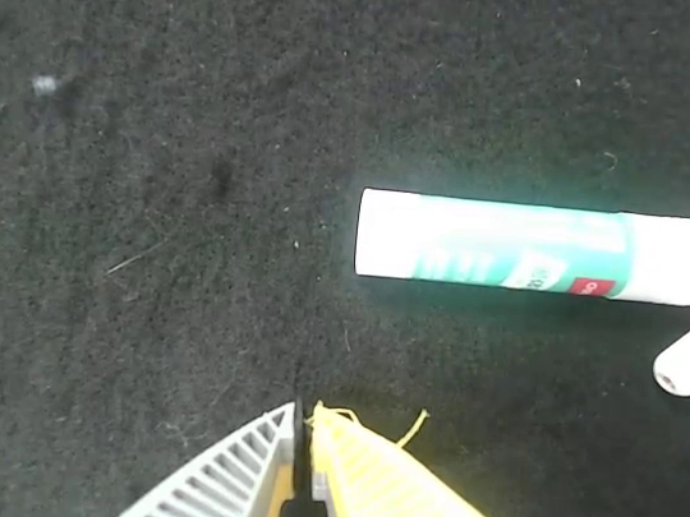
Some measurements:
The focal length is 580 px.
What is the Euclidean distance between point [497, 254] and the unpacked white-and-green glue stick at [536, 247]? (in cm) 0.8 cm
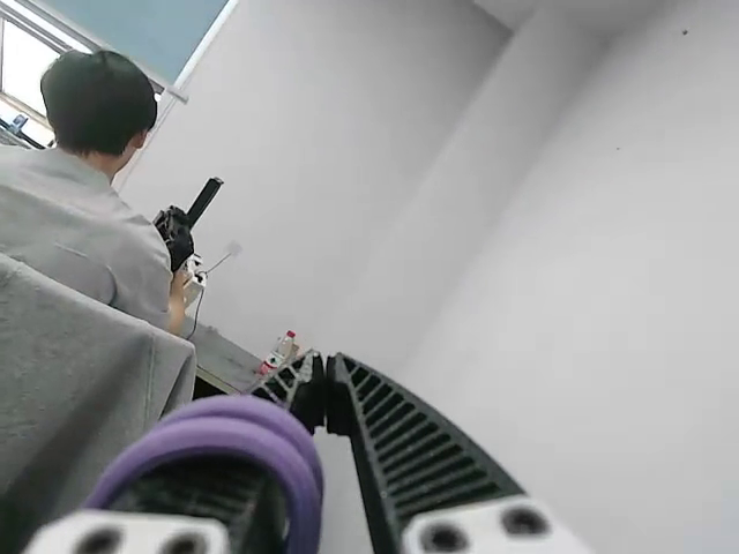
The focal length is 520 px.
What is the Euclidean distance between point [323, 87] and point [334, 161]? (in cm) 31.5 cm
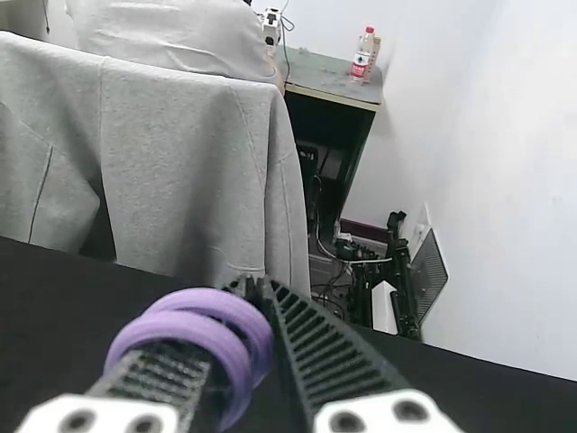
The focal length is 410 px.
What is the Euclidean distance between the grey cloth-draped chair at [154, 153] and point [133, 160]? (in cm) 3.4 cm
